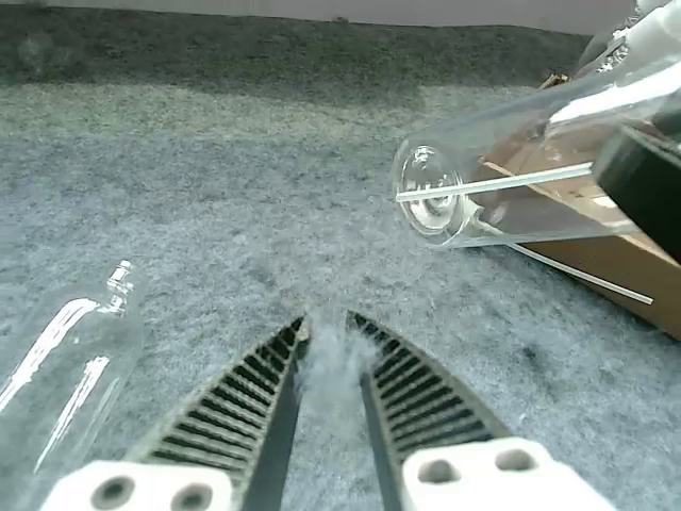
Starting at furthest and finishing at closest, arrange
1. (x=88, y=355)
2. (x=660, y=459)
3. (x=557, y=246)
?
(x=557, y=246)
(x=660, y=459)
(x=88, y=355)

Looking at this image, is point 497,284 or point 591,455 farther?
point 497,284

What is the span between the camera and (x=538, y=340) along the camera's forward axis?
247mm

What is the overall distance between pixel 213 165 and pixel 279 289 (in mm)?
97

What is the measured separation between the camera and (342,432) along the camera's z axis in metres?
0.20

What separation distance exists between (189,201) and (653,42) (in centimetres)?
24.8

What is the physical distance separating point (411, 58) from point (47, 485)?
1.311 feet

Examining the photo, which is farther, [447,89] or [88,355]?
[447,89]

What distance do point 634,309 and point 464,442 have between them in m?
0.23

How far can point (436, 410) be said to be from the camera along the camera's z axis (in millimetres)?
94

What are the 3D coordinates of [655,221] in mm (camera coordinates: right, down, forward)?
(61, -6, 94)

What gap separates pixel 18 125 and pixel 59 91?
40 millimetres

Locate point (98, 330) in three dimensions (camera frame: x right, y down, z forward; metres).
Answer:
(-0.102, 0.032, 0.203)

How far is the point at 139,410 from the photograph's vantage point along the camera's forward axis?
0.608 feet

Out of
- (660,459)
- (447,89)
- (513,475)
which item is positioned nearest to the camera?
(513,475)

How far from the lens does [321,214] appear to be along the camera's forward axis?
0.907 feet

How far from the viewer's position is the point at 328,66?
390 millimetres

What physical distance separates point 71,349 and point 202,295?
57 millimetres

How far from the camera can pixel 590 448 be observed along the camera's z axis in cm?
21.3

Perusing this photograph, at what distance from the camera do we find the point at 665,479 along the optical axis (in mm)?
210

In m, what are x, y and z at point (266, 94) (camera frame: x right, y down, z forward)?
(-0.053, -0.115, 0.347)

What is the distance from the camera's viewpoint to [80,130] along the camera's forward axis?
28.3 centimetres

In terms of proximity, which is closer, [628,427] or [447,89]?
[628,427]
